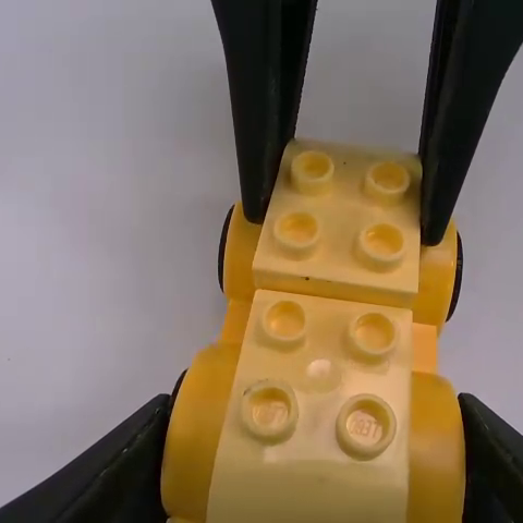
from the fingertips, is the light yellow block at (312, 451) under 4 centimetres away
Answer:
yes
